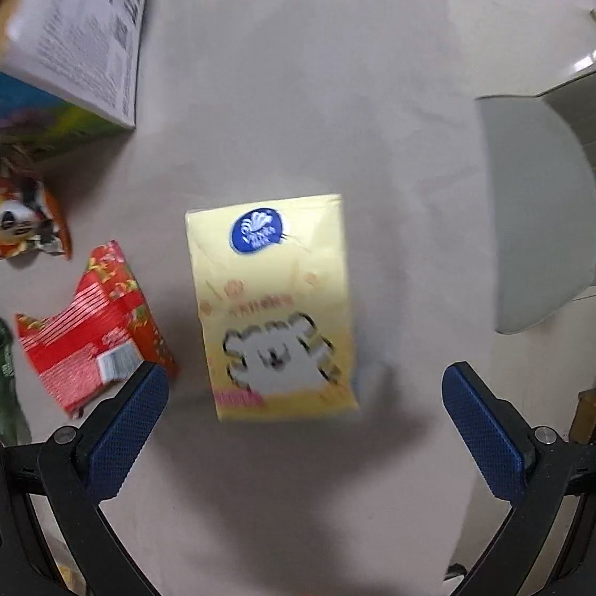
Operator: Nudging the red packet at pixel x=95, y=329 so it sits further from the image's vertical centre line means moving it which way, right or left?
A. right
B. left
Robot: B. left
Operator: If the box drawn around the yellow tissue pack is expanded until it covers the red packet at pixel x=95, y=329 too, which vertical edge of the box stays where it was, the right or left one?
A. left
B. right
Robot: B. right
